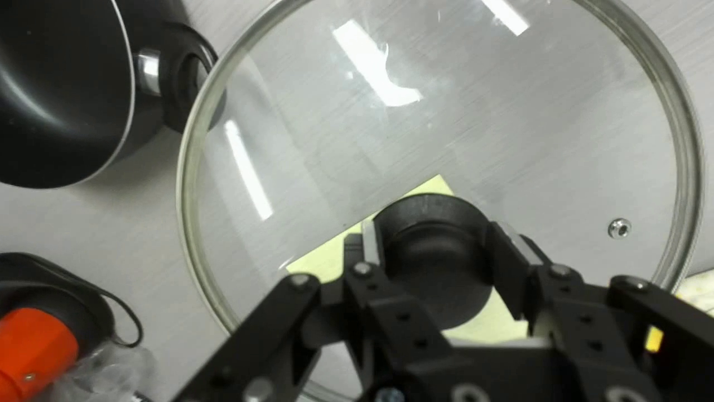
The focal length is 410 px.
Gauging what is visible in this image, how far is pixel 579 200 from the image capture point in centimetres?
40.5

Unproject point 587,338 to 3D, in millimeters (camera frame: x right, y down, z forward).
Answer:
(51, 30, 91)

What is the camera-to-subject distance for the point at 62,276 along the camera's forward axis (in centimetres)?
53.7

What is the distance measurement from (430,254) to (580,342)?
6.8cm

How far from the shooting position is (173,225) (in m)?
0.489

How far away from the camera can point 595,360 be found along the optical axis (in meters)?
0.083

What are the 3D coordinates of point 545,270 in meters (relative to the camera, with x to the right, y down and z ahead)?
(0.058, 0.021, 0.126)

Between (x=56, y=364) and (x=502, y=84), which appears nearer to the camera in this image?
(x=502, y=84)

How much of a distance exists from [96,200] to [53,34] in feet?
0.608

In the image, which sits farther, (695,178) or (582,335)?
(695,178)

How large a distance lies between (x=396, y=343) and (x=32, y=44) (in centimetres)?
49.1

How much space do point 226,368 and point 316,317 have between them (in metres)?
0.032

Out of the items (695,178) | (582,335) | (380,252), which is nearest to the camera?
(582,335)

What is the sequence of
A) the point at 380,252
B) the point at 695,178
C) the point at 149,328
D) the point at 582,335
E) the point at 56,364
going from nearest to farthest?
the point at 582,335
the point at 380,252
the point at 695,178
the point at 56,364
the point at 149,328

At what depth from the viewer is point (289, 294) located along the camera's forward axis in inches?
4.45

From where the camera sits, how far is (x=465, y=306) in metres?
0.159

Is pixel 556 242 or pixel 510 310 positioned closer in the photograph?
pixel 510 310

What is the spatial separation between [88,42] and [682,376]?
0.490m

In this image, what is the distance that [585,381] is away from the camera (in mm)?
76

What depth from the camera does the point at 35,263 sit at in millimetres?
537

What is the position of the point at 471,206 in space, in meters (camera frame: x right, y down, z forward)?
(0.047, 0.002, 0.170)

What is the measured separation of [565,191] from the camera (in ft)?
1.325

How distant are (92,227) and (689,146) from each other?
0.580 m
